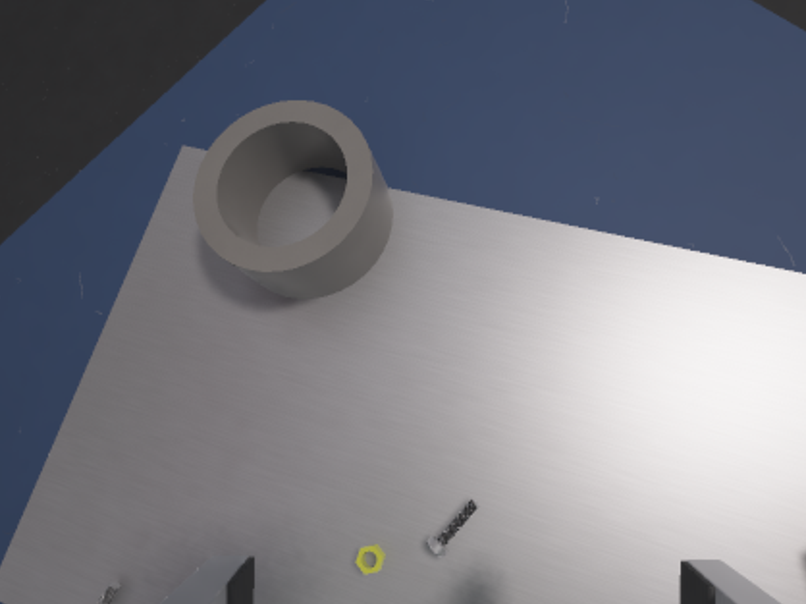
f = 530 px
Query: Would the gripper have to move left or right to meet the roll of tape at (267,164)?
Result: Left, no doubt.
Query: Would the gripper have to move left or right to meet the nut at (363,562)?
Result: Left, no doubt.
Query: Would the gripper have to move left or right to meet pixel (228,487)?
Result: Left, no doubt.
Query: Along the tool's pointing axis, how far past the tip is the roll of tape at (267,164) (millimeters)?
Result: 196 mm.
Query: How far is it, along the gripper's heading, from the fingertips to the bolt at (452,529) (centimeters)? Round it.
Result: Still 14 cm.
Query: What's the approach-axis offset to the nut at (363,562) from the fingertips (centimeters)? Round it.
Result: Estimated 15 cm.
